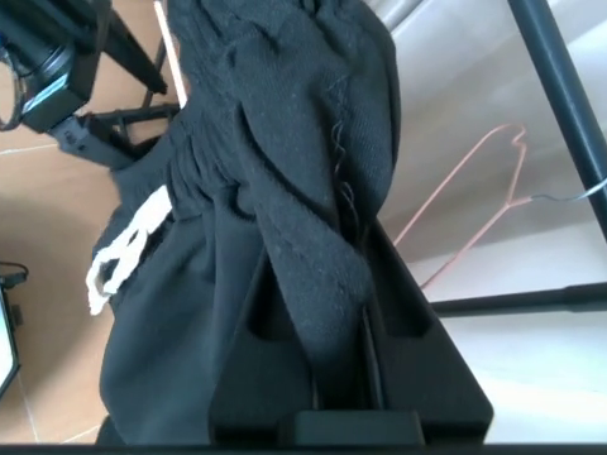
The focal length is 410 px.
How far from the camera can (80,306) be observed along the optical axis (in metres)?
1.17

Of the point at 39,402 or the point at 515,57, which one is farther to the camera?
the point at 39,402

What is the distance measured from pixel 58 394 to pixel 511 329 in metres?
1.15

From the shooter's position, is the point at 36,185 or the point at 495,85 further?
the point at 36,185

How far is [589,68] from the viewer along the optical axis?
20.46 inches

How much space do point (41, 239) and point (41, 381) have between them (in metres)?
0.40

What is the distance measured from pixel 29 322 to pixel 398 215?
3.409 feet

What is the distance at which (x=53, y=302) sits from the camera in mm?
1138

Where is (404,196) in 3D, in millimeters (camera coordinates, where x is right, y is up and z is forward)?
(215, 67, 883)

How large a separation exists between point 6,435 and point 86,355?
0.846ft

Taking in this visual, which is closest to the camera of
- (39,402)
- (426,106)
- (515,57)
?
(515,57)

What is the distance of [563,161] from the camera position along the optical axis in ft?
1.90

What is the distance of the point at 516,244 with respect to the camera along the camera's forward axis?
66.6 cm

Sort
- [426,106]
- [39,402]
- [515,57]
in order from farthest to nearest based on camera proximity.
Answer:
[39,402] > [426,106] > [515,57]

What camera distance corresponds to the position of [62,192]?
3.981ft

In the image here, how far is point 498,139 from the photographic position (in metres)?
0.65

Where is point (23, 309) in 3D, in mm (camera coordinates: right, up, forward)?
(-786, -229, 1100)

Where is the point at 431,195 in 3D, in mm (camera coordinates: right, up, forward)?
(255, 65, 822)

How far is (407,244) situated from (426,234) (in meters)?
0.06

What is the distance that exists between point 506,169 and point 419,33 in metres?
0.28

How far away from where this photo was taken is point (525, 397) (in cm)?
74.1

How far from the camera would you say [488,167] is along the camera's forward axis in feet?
2.26
